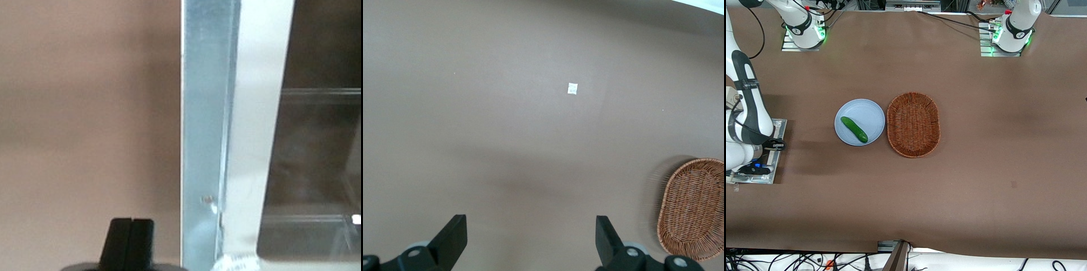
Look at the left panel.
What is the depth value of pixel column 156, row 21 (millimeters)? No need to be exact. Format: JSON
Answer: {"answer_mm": 197}
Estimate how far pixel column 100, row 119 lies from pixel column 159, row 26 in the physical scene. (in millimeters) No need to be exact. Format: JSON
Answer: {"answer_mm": 60}
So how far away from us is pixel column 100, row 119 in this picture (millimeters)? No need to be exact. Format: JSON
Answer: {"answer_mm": 230}
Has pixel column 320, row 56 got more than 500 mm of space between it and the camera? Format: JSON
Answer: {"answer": false}
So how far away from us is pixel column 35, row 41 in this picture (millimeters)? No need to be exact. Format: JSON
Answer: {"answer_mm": 200}
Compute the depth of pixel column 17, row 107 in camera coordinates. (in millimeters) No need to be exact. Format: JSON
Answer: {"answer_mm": 223}
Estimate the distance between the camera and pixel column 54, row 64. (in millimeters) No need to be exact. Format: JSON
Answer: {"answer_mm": 208}
